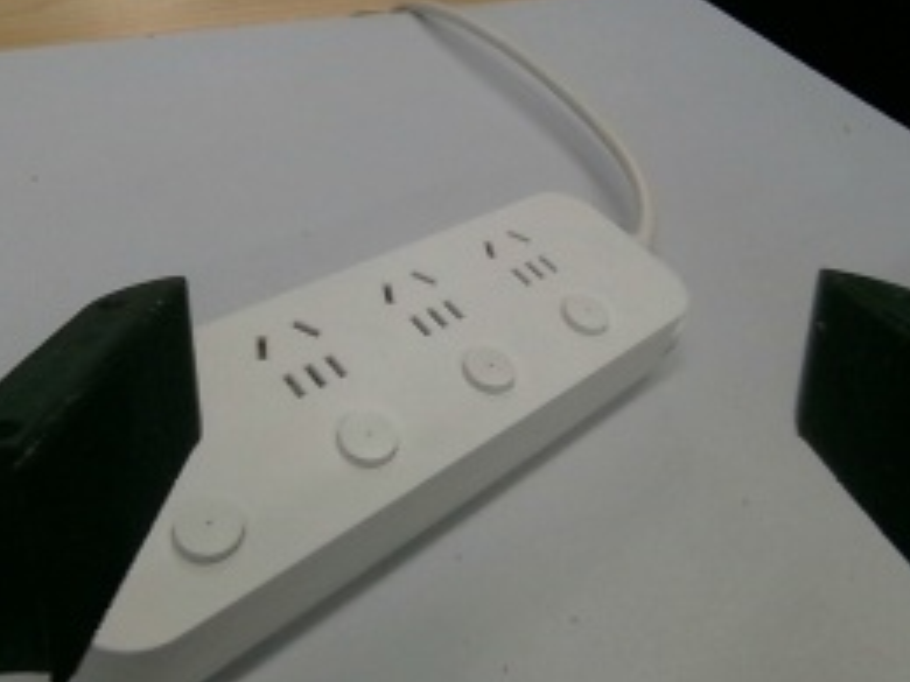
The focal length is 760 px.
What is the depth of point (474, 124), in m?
0.35
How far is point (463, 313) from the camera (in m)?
0.22
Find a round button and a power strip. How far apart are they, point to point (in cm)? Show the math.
Round button: pixel (204, 519), depth ≈ 15.8 cm
Power strip: pixel (390, 382), depth ≈ 19.5 cm
Gap in the image plane ≈ 4.4 cm
Depth gap = 19.5 - 15.8 = 3.7 cm
Straight-line distance = sqrt(gap in the image plane^2 + depth gap^2) = sqrt(4.4^2 + 3.7^2) = 5.7 cm
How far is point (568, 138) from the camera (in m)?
0.36
